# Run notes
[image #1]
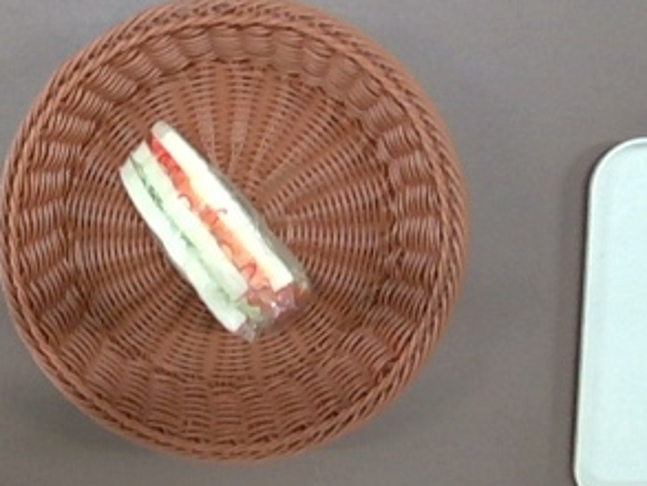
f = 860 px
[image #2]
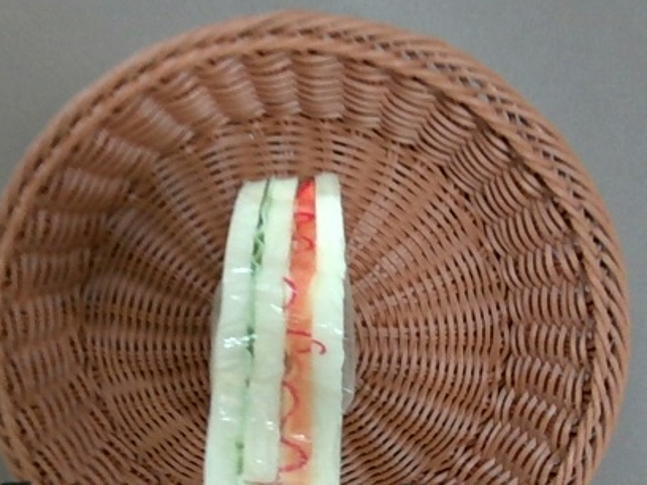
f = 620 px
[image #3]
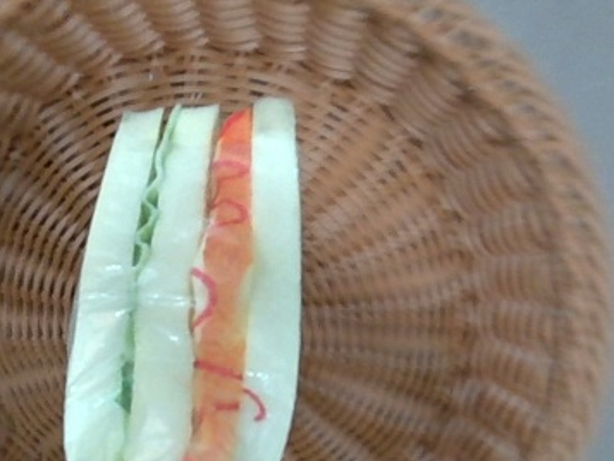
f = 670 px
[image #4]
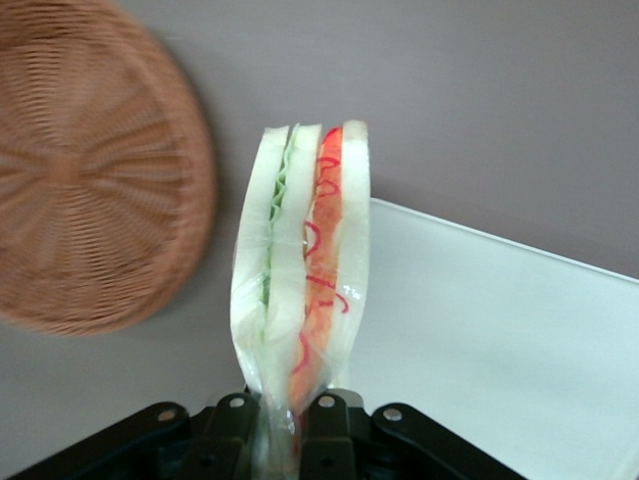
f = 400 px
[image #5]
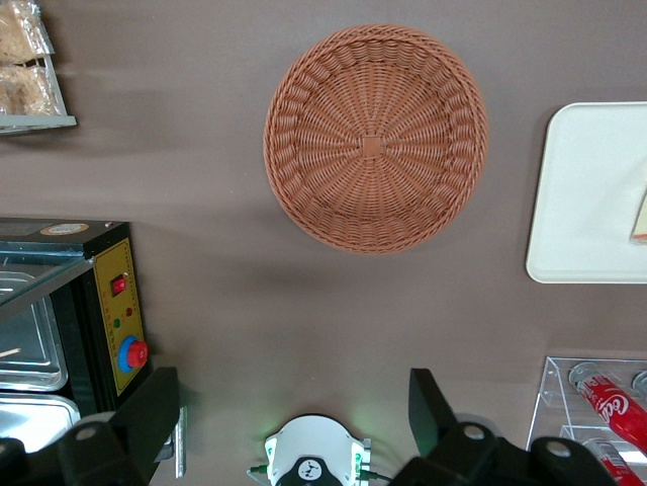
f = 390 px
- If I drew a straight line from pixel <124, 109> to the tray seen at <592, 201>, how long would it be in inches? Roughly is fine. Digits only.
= 28
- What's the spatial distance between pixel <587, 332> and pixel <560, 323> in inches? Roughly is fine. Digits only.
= 2
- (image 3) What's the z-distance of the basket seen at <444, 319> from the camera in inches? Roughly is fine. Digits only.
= 11
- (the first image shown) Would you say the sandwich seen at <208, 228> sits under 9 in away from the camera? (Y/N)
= N
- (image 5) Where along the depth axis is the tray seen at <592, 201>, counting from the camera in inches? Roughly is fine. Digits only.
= 23
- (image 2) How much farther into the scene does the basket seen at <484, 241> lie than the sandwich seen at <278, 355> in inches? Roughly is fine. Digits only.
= 3
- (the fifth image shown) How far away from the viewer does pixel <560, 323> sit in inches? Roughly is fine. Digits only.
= 25
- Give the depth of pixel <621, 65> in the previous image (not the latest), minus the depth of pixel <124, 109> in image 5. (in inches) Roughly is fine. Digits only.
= -10
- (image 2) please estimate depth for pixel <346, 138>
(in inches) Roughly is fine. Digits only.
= 12
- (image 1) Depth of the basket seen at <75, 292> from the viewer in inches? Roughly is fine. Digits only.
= 22
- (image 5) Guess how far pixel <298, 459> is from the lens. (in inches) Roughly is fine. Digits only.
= 25
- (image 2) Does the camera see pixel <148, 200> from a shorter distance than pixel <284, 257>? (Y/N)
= N
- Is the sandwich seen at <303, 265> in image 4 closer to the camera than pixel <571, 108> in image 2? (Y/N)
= Y
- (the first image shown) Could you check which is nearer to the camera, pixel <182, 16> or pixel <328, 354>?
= pixel <182, 16>
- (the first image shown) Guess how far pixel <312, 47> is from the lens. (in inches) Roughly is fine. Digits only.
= 21
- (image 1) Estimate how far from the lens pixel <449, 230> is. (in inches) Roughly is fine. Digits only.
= 22
